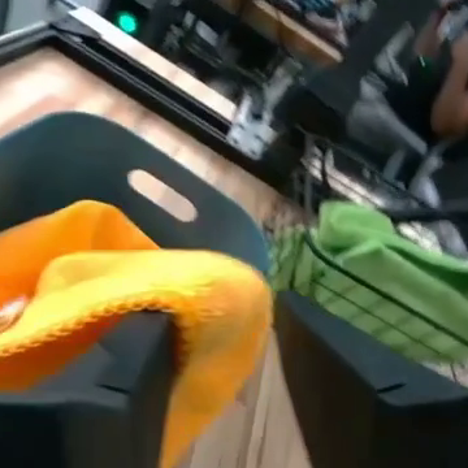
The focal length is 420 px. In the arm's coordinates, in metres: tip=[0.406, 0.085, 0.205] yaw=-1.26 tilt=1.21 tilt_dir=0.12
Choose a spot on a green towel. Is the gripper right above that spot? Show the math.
Green towel: at (447, 286)
Where the gripper would land: (231, 310)
Gap right in the picture ≈ 0.326 m
Gap up in the picture ≈ 0.207 m
Picture right, in the arm's axes = (cos(yaw), sin(yaw)) = (cos(-1.26), sin(-1.26)) = (0.306, -0.952)
Picture up, in the arm's axes = (-sin(yaw), cos(yaw)) = (0.952, 0.306)
Move = gap right * picture right + gap up * picture up = 0.326 * (0.306, -0.952) + 0.207 * (0.952, 0.306) = (0.297, -0.247) m
New position = tip + move = (0.406, 0.085) + (0.297, -0.247) = (0.703, -0.162) m
Length of the move = sqrt(0.297^2 + (-0.247)^2) = 0.386 m
Lined up (within 0.02 m)? 0.386 >= 0.02, so no
